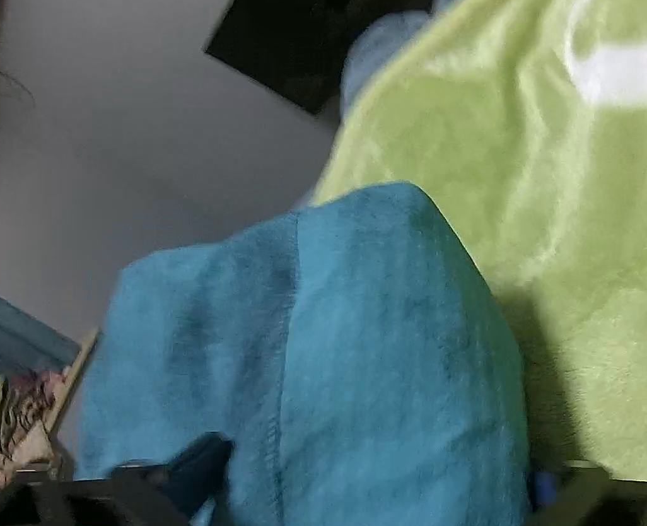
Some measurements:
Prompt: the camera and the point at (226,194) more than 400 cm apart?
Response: No

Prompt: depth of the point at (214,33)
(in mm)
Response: 1621 mm

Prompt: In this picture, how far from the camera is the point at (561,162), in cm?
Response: 17.7 cm

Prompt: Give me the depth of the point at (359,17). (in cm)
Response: 146.8 cm

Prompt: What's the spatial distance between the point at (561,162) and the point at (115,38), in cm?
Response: 231.4 cm

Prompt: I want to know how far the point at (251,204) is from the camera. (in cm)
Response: 245.6 cm

